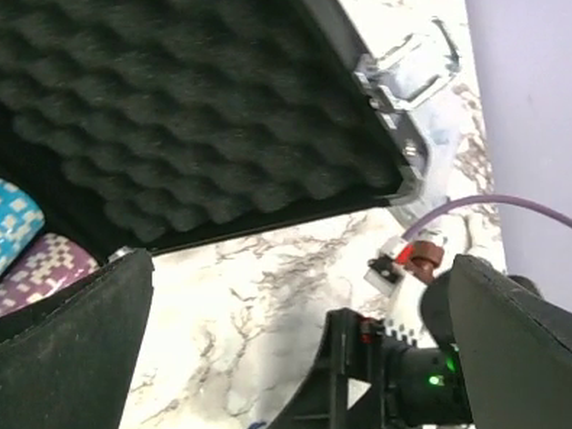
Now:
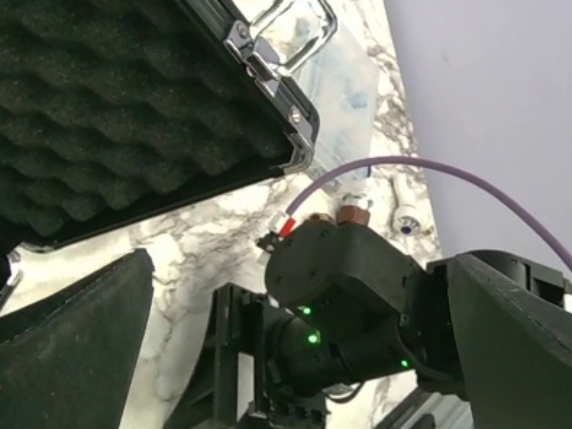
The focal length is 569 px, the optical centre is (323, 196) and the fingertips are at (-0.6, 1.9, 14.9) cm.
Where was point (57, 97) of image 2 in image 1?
[180, 113]
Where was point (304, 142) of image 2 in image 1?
[415, 175]
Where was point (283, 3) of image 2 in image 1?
[412, 41]
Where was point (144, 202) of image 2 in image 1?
[245, 219]
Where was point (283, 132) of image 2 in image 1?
[394, 164]
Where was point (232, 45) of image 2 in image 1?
[359, 77]
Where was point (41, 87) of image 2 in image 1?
[167, 103]
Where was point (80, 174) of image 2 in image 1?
[188, 187]
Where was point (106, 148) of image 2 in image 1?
[217, 165]
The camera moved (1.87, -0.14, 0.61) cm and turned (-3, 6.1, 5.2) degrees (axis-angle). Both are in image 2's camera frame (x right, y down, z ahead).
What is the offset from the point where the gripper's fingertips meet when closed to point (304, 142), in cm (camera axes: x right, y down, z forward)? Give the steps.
Same point in image 1: (415, 175)
Lens distortion: small
Corrected for the turn = (415, 175) rotated by (3, -6.1, -5.2) degrees = (350, 140)
Parallax in x = 350 - 304 = 46 px
Pixels from centre = 350 - 323 = 27 px
Depth = (focal length × move right - pixels from centre × move ahead) / parallax = (569 × 1.87 - 27 × 0.61) / 46 = (1064.03 - 16.47) / 46 = 1047.56 / 46 = 22.8 cm
Right of the camera = (x - centre x) × depth / focal length = (304 - 323) × 22.8 / 569 = -0.8 cm
Down from the camera = (y - centre y) × depth / focal length = (142 - 196) × 22.8 / 569 = -2.2 cm
Offset = (right, down, depth) - fingertips = (-0.8, -2.2, 22.8) - (-0.6, 1.9, 14.9) = (-0.2, -4.1, 7.9) cm
Between the fingers? no
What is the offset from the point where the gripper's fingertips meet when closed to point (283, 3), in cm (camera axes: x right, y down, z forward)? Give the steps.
Same point in image 1: (412, 41)
Lens distortion: small
Corrected for the turn = (412, 41) rotated by (3, -6.1, -5.2) degrees = (336, 5)
Parallax in x = 336 - 283 = 53 px
Pixels from centre = 336 - 323 = 13 px
Depth = (focal length × move right - pixels from centre × move ahead) / parallax = (569 × 1.87 - 13 × 0.61) / 53 = (1064.03 - 7.93) / 53 = 1056.1 / 53 = 19.9 cm
Right of the camera = (x - centre x) × depth / focal length = (283 - 323) × 19.9 / 569 = -1.4 cm
Down from the camera = (y - centre y) × depth / focal length = (3 - 196) × 19.9 / 569 = -6.7 cm
Offset = (right, down, depth) - fingertips = (-1.4, -6.7, 19.9) - (-0.6, 1.9, 14.9) = (-0.8, -8.6, 5.0) cm
Between the fingers? no
